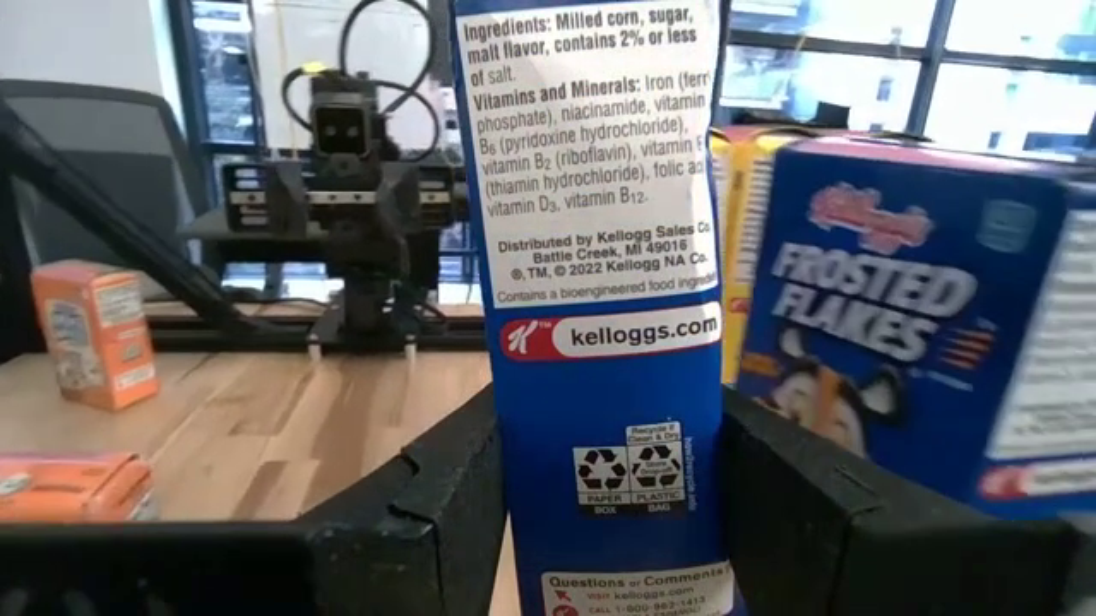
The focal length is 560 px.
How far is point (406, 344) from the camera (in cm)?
65.8
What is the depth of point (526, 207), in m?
0.081
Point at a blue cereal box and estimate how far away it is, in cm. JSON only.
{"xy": [918, 351], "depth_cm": 10.3}
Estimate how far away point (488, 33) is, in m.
0.077
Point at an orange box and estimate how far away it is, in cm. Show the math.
Position in the image: (93, 324)
Opposite edges: (81, 263), (109, 409)
Size in the image = √((109 - 81)² + (409 - 263)²) = 149 px
True size ≈ 13.3 cm
Distance = focal length × true size / size in the image = 560 × 13.3 / 149 = 50.0 cm
